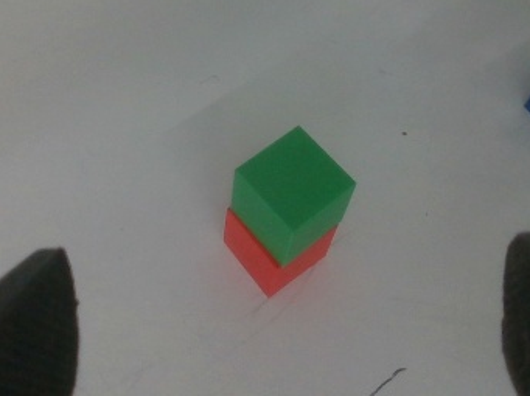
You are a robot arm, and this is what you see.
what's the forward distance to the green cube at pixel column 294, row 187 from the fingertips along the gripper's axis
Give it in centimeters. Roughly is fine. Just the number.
25
